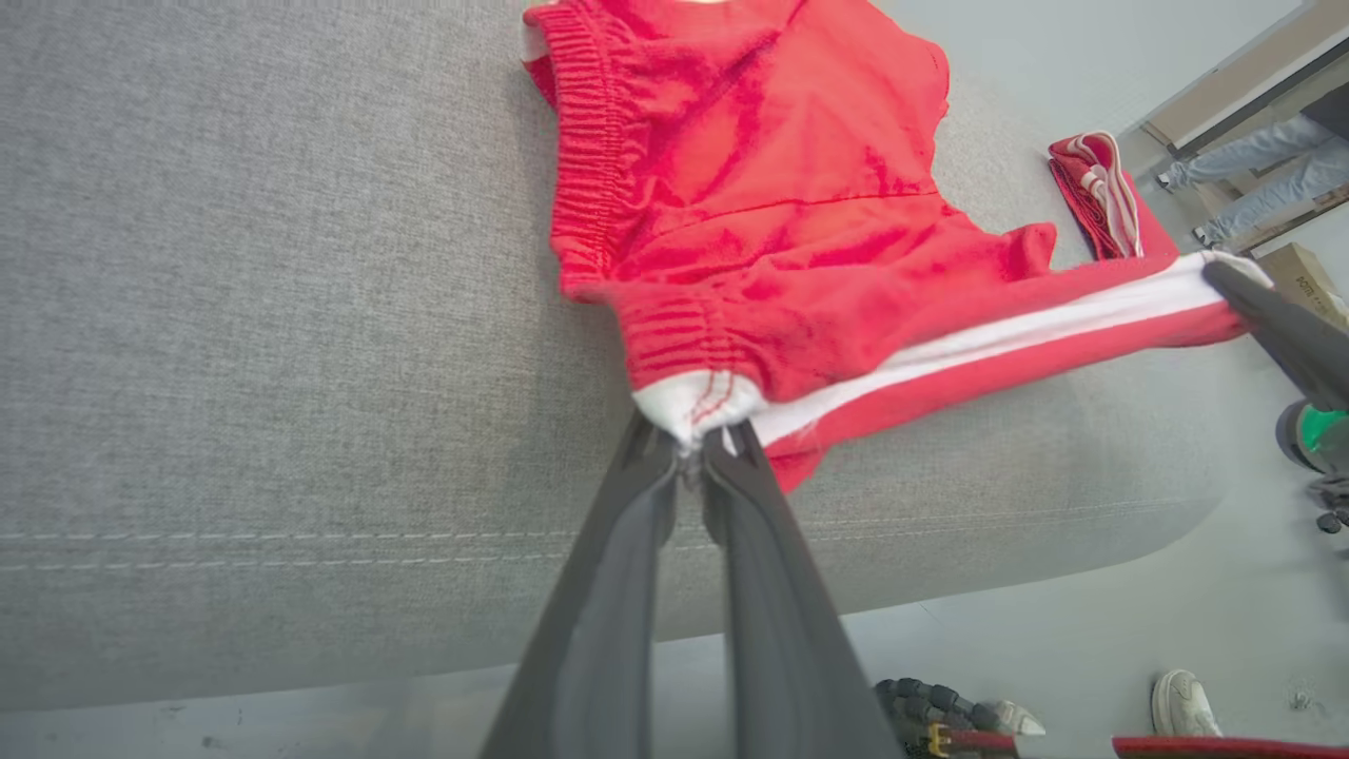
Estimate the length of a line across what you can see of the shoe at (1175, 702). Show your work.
Physical span ≈ 7.7 cm
Endpoints: (1150, 702), (1208, 702)
Span in pixels = 1208 − 1150 = 58 px
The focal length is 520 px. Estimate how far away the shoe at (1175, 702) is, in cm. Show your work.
Distance from the camera = focal length × physical span ÷ span in pixels = 520 × 7.7 ÷ 58 = 69.0 cm
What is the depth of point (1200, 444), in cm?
39.5
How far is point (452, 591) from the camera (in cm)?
14.4
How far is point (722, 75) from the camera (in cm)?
20.7
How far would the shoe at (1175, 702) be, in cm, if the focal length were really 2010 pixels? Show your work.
Distance from the camera = focal length × physical span ÷ span in pixels = 2010 × 7.7 ÷ 58 = 266.8 cm
